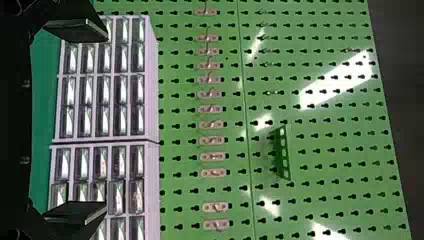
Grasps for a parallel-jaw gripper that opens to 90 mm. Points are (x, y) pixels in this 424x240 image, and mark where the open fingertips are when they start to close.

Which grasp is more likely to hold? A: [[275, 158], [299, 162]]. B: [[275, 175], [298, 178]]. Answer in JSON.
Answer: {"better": "A", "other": "off_balance"}

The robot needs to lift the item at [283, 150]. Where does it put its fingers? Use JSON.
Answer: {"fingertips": [[275, 154], [298, 156]]}

